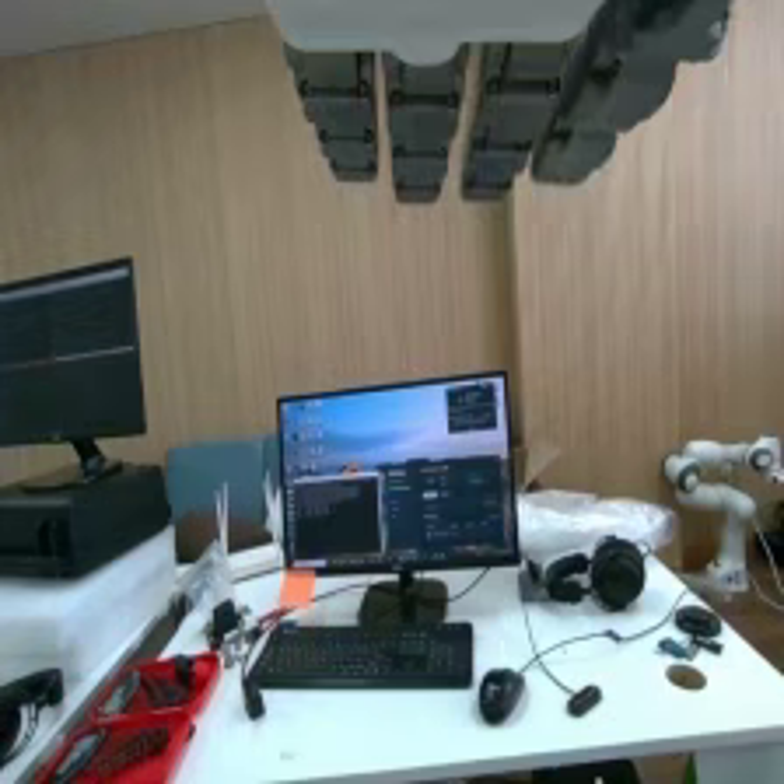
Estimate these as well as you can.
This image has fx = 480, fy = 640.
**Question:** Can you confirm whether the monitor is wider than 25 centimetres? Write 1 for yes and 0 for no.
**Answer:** 1

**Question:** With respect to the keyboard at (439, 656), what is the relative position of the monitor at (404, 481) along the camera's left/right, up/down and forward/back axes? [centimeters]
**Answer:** 6.5 to the left, 23.0 up, 17.1 forward

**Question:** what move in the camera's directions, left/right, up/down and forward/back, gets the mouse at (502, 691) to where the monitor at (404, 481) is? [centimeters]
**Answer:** 15.9 to the left, 22.1 up, 29.8 forward

